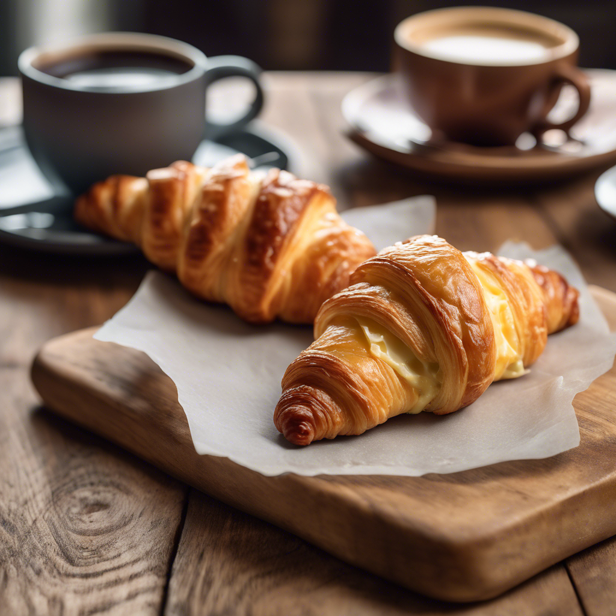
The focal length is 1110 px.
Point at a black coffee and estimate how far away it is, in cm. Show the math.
Pixel: (114, 68)
Edges: (35, 67), (190, 67)
Size in the image = 190 - 35 = 155 px
Actual size ≈ 7.9 cm
Depth = focal length × actual size / size in the image = 1110 × 7.9 / 155 = 56.6 cm
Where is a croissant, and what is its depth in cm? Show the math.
Pixel: (419, 336)
Edges: (277, 405), (562, 277)
Size in the image = √((562 - 277)² + (405 - 277)²) = 312 px
Actual size ≈ 11.8 cm
Depth = focal length × actual size / size in the image = 1110 × 11.8 / 312 = 42.0 cm
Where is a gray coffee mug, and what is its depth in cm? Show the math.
Pixel: (121, 111)
Edges: (23, 126), (260, 85)
Size in the image = √((260 - 23)² + (126 - 85)²) = 241 px
Actual size ≈ 11.9 cm
Depth = focal length × actual size / size in the image = 1110 × 11.9 / 241 = 54.8 cm
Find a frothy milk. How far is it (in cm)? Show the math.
Pixel: (486, 50)
Edges: (421, 46), (547, 51)
Size in the image = √((547 - 421)² + (51 - 46)²) = 126 px
Actual size ≈ 7.5 cm
Depth = focal length × actual size / size in the image = 1110 × 7.5 / 126 = 66.1 cm
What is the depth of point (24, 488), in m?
0.415
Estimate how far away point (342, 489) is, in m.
0.386
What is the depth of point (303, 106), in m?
0.758
